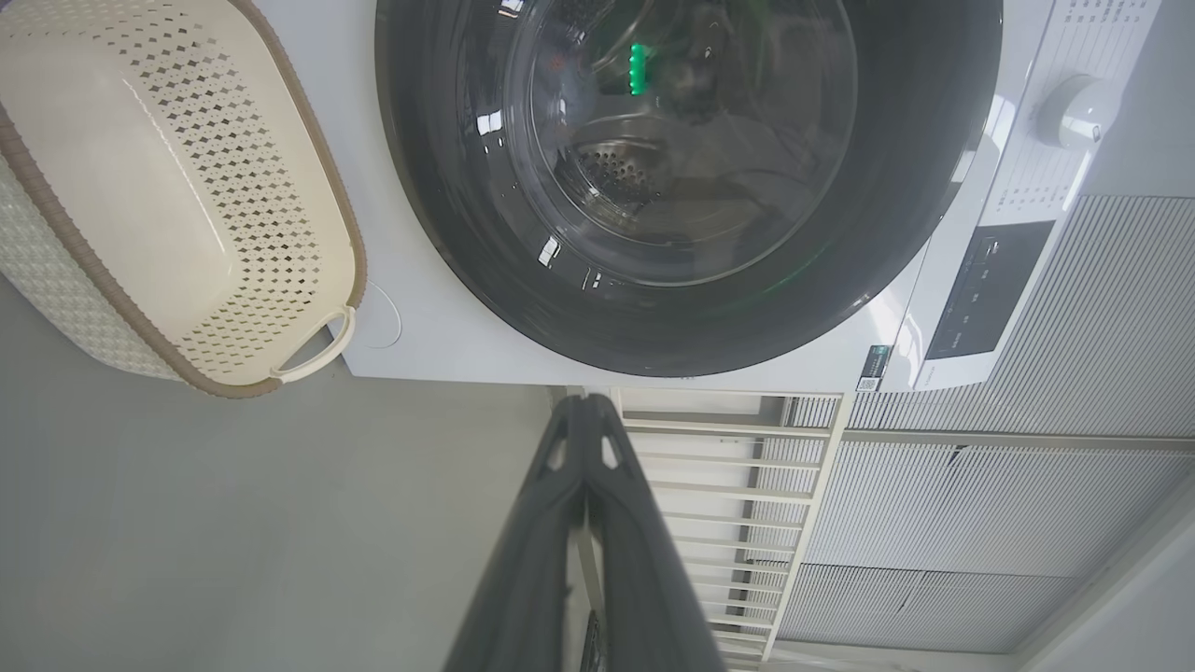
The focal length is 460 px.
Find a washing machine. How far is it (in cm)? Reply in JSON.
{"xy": [711, 194], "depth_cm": 42.3}
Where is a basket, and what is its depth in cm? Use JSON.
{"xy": [184, 253], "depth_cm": 39.9}
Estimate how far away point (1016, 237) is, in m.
0.385
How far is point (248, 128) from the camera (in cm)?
38.0
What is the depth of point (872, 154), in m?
0.349
